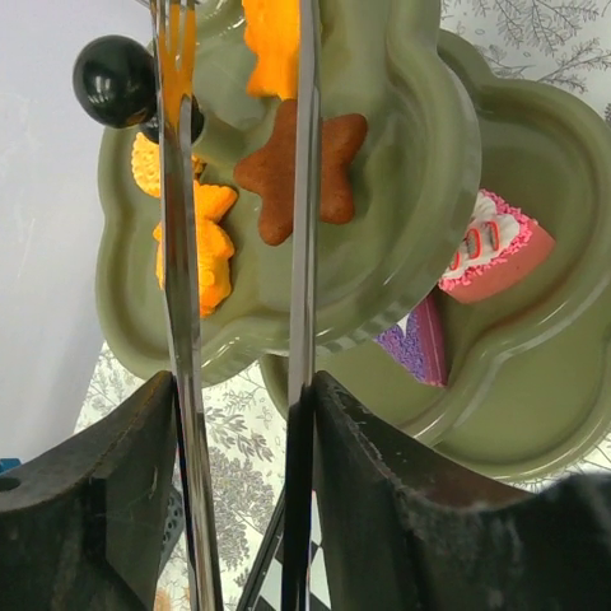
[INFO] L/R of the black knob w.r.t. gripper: left
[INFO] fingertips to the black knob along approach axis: 9 cm
